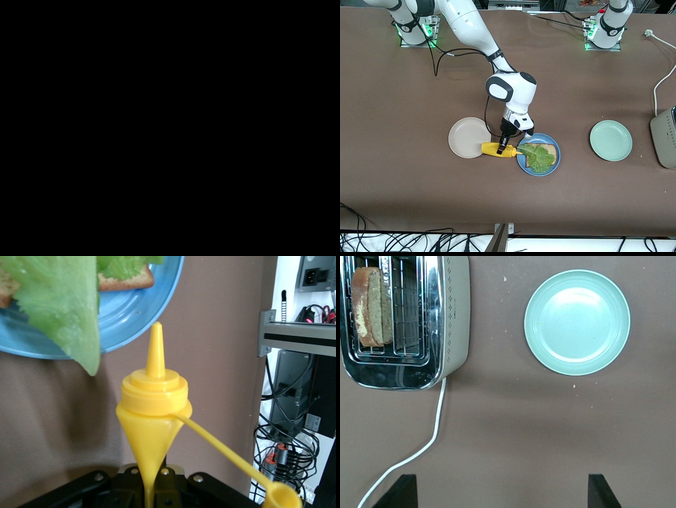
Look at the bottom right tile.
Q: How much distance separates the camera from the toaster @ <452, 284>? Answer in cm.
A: 43.6 centimeters
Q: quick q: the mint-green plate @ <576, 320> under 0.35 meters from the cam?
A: No
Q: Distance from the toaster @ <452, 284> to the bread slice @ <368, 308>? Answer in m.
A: 0.128 meters
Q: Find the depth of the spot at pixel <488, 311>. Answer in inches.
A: 22.5 inches
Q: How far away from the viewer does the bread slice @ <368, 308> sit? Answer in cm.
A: 36.4 centimeters
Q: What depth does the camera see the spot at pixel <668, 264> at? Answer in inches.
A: 20.4 inches
